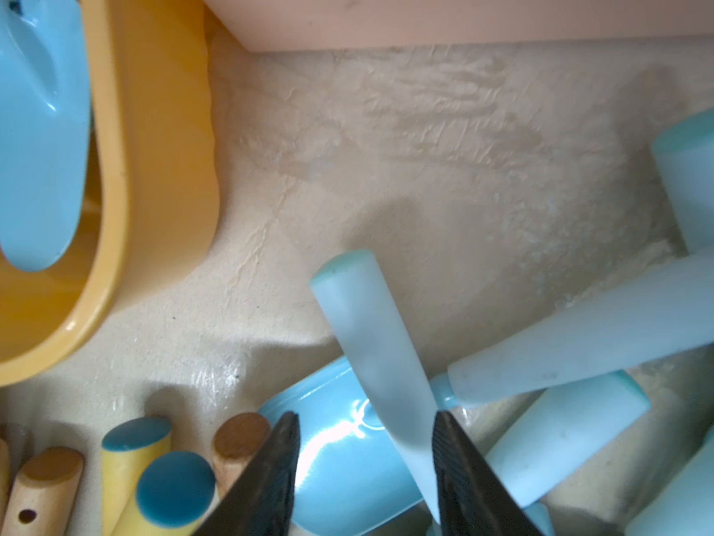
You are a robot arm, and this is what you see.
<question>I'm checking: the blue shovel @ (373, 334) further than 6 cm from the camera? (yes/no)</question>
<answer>yes</answer>
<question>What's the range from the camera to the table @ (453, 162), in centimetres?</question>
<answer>That's 12.5 cm.</answer>
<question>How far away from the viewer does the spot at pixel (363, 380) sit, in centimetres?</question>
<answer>Maybe 10.9 cm.</answer>
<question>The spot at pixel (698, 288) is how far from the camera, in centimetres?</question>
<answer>Roughly 8.6 cm from the viewpoint.</answer>
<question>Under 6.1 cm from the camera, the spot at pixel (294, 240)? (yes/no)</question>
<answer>no</answer>
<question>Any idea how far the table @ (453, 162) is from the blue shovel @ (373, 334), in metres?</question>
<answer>The distance is about 0.075 m.</answer>
